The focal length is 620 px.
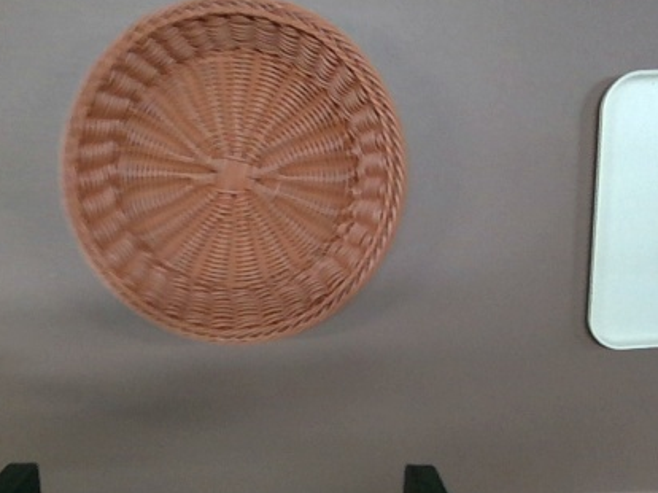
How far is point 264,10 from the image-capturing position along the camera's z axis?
0.500 m

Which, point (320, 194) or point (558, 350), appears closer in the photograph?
point (320, 194)

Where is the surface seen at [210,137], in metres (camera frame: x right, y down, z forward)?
(-0.108, -0.098, 0.556)

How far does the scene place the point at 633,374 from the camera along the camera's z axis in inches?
25.58

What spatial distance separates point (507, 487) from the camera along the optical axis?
0.655 meters

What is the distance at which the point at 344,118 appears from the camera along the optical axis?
0.558 meters

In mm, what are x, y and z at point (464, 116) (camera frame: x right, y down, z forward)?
(124, -119, 589)

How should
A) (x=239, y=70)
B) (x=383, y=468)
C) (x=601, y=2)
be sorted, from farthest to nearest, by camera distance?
(x=383, y=468) → (x=601, y=2) → (x=239, y=70)

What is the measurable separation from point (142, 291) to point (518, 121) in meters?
0.380

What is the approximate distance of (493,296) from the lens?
0.620 m

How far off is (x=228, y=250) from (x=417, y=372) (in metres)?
0.226

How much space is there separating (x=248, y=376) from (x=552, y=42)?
42.2 centimetres

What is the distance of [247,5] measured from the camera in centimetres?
49.8

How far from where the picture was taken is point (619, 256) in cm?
62.6

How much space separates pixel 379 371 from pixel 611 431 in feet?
0.835

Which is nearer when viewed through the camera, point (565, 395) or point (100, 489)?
point (100, 489)

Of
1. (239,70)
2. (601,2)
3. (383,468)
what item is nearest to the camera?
(239,70)

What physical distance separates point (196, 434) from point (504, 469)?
32.3cm

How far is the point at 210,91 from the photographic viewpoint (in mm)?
548

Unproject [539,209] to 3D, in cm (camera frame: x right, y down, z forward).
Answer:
(20.0, -3.5, 61.1)

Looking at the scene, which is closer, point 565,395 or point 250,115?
point 250,115

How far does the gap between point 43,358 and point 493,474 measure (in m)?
0.476

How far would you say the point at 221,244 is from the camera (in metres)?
0.571
